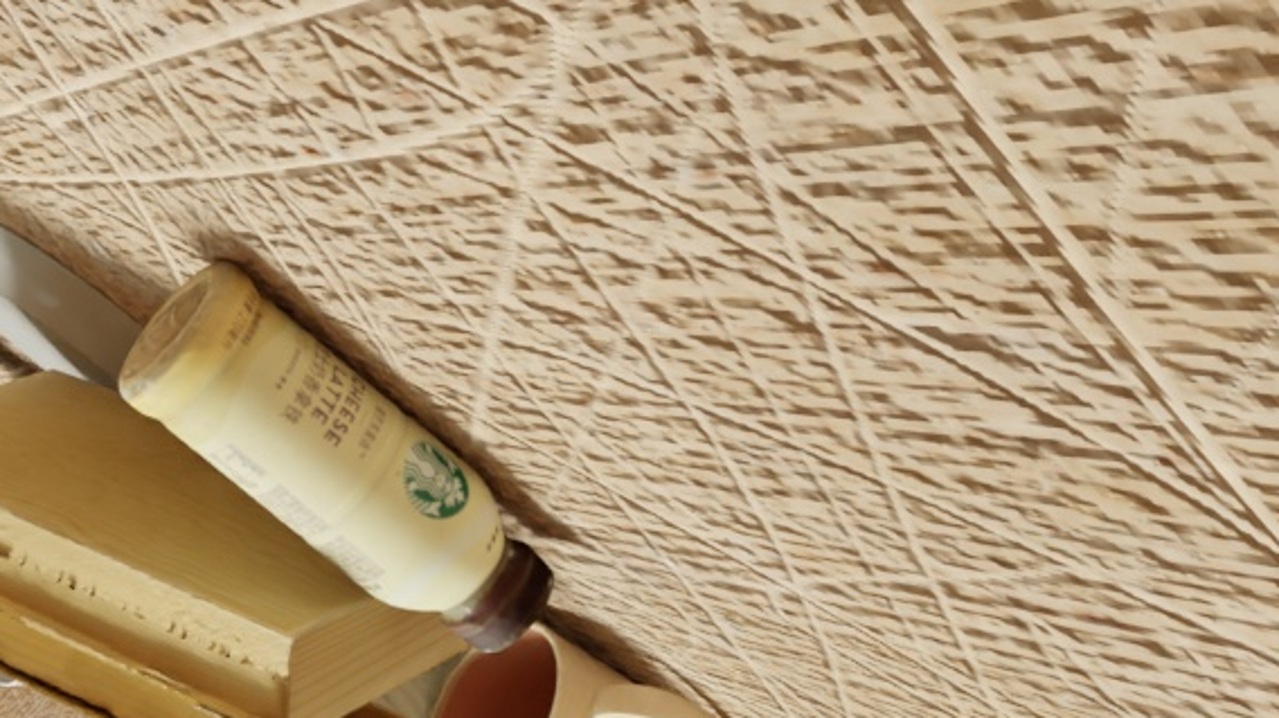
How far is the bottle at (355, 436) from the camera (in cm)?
70.0
